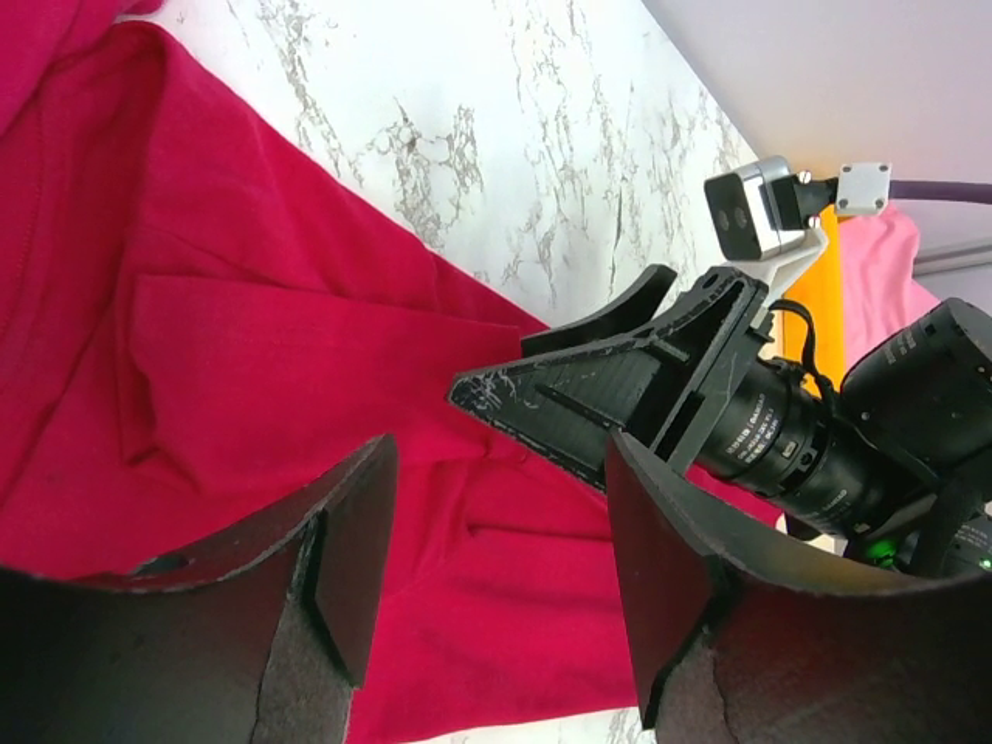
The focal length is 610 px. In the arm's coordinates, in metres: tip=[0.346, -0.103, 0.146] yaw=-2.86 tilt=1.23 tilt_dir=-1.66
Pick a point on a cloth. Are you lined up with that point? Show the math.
Cloth: pixel (219, 321)
Where the gripper would land if lowered straight down: (269, 466)
Error right in the image: about -0.027 m
Error up in the image: about 0.051 m
Image right, in the arm's axes = (cos(yaw), sin(yaw)) = (cos(-2.86), sin(-2.86)) = (-0.961, -0.278)
Image up, in the arm's axes = (-sin(yaw), cos(yaw)) = (0.278, -0.961)
Move = error right * image right + error up * image up = -0.027 * (-0.961, -0.278) + 0.051 * (0.278, -0.961) = (0.040, -0.042) m
New position = tip + move = (0.346, -0.103) + (0.040, -0.042) = (0.386, -0.145) m
Distance to move = sqrt(0.040^2 + (-0.042)^2) = 0.058 m
Lined up (within 0.02 m)? 0.058 >= 0.02, so no
